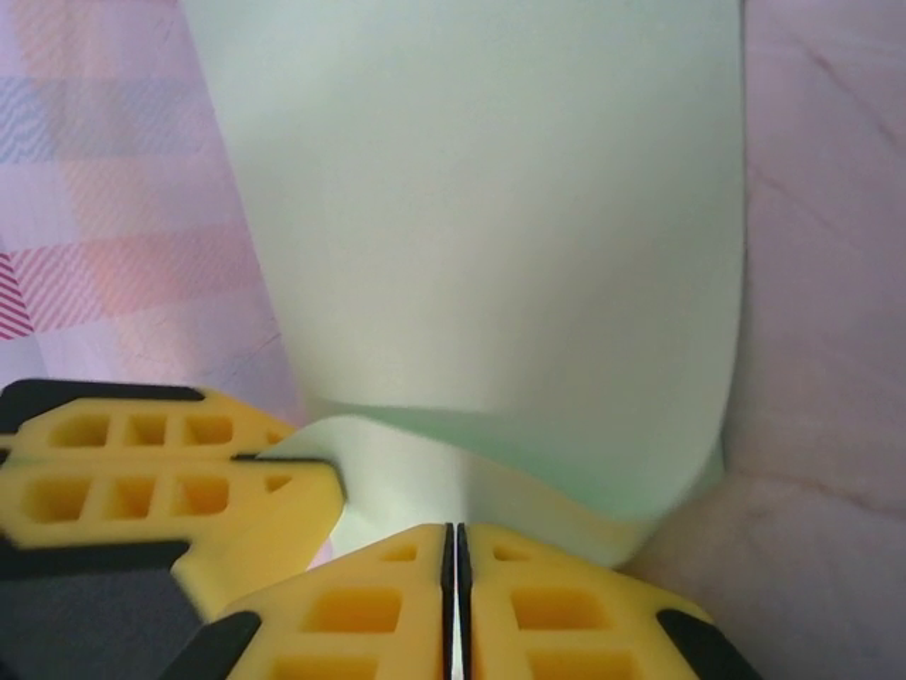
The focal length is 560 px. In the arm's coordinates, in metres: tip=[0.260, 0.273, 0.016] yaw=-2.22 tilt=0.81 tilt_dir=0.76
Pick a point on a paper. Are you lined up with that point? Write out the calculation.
Paper: pixel (491, 187)
Going straight down, the gripper lands at: (483, 533)
Offset right in the picture ~ 0.002 m
Offset up in the picture ~ 0.058 m
Picture right, in the arm's axes = (cos(yaw), sin(yaw)) = (cos(-2.22), sin(-2.22)) = (-0.605, -0.797)
Picture up, in the arm's axes = (-sin(yaw), cos(yaw)) = (0.797, -0.605)
Move = offset right * picture right + offset up * picture up = 0.002 * (-0.605, -0.797) + 0.058 * (0.797, -0.605) = (0.045, -0.037) m
New position = tip + move = (0.260, 0.273) + (0.045, -0.037) = (0.305, 0.236) m
Distance to move = sqrt(0.045**2 + (-0.037)**2) = 0.058 m
Lined up (within 0.02 m)? 0.058 >= 0.02, so no
